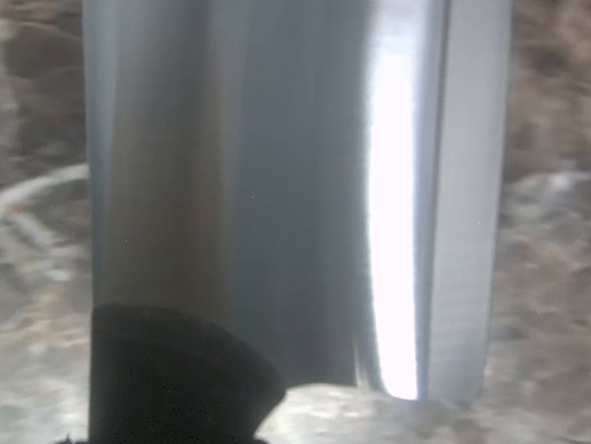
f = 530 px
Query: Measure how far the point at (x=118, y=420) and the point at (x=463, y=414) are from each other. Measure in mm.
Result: 107 mm
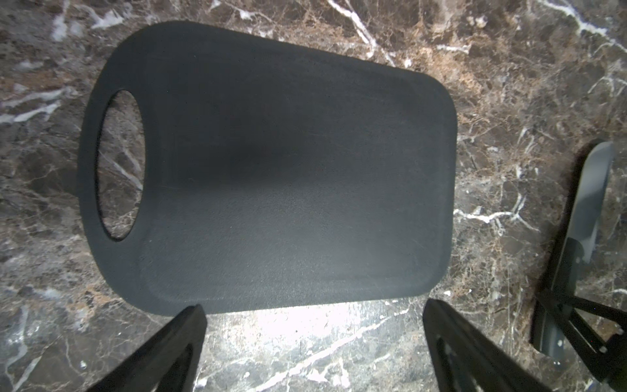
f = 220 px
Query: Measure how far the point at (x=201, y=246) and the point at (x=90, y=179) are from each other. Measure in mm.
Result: 87 mm
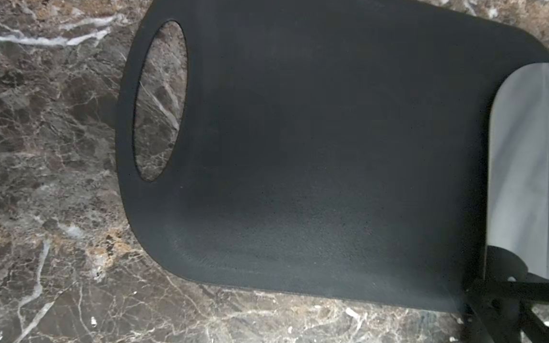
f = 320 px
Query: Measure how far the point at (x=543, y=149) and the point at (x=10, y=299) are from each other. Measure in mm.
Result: 366 mm
